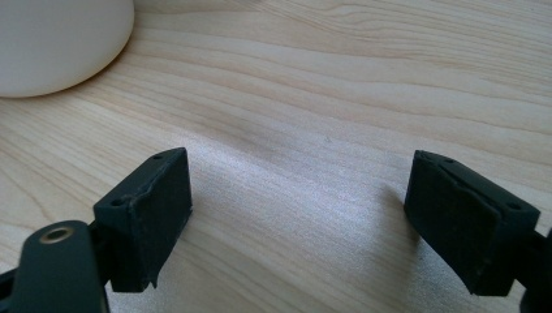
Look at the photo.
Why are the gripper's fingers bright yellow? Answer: They aren't yellow; the gripper's fingers are black.
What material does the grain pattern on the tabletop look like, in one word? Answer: Wood
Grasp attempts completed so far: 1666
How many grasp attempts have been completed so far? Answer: 1666 grasp attempts
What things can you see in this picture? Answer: I can see two dark gripper fingers, a table surface, and part of a pale rounded object in the top left corner.
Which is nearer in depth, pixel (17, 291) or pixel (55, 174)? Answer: pixel (17, 291)
